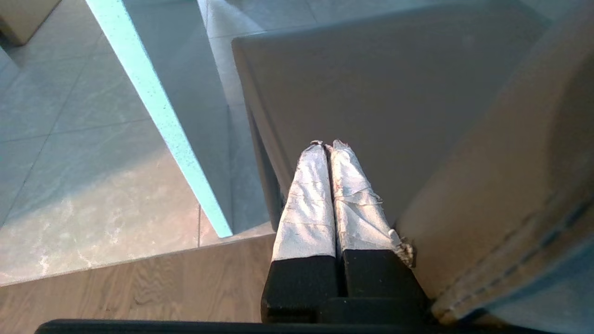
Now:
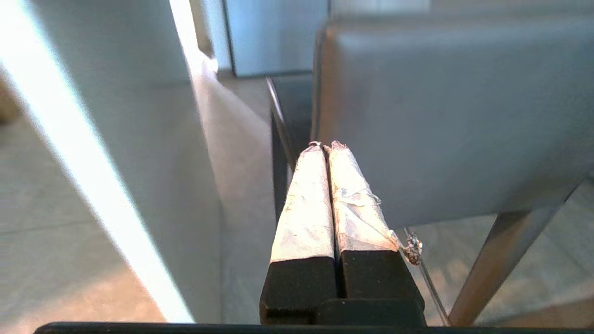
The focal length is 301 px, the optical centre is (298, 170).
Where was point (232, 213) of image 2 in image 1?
[238, 115]
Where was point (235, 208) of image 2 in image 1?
[241, 110]
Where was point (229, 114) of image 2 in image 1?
[234, 28]
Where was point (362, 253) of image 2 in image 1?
on the gripper
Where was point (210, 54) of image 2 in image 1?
out of view
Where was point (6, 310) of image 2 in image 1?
[53, 191]
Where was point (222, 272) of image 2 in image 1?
[230, 161]
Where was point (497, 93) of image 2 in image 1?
out of view
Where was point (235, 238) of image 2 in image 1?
[241, 134]
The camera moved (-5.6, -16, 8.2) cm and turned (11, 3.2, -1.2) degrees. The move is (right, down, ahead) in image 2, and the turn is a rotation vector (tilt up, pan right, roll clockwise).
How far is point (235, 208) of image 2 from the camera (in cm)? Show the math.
In image 1: (241, 110)
Lens distortion: small
Without the rotation = (241, 110) rotated by (-11, -3.2, 1.2) degrees = (225, 167)
Disparity in y = 167 − 208 = -41 px
Pixels from centre = 167 − 170 = -3 px
Depth = (focal length × move down − pixels from centre × move ahead) ÷ disparity = (301 × (-16) − (-3) × 8.2) ÷ (-41) = (-4816 − (-24.6)) ÷ (-41) = -4791.4 ÷ (-41) = 116.9 cm
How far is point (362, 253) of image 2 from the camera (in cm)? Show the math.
In image 1: it moves with the camera, so can't triangulate
Estimated depth ≈ 7.9 cm
